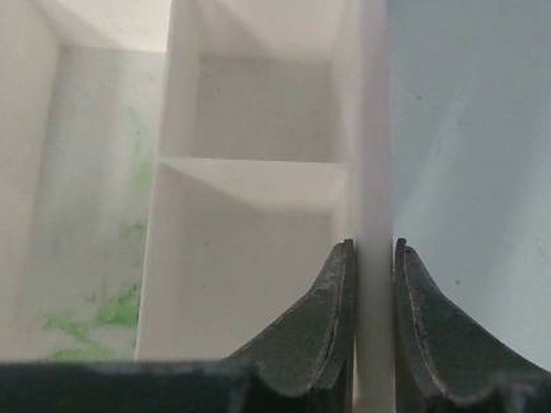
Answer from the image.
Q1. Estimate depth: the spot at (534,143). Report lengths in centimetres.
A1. 43.2 centimeters

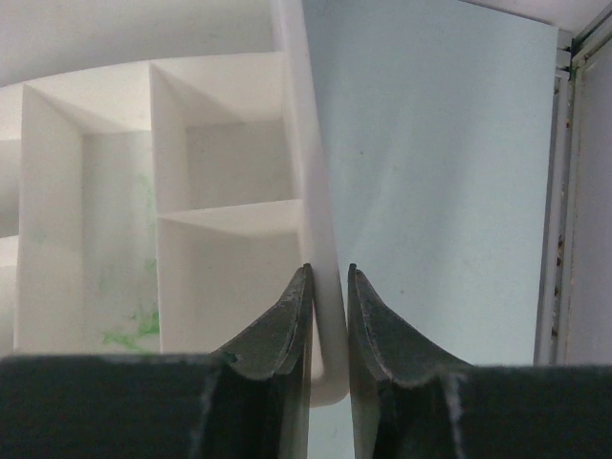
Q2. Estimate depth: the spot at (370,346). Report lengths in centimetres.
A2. 7.9 centimeters

